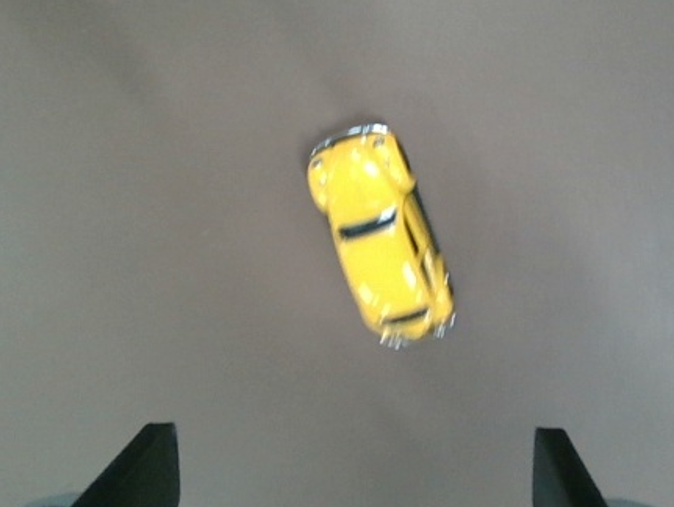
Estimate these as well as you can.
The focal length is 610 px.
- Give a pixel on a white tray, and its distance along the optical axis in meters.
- I don't see any white tray in this image.
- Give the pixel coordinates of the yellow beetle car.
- column 379, row 237
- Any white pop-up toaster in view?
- No.
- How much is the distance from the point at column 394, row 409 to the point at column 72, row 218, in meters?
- About 0.201 m, straight-line.
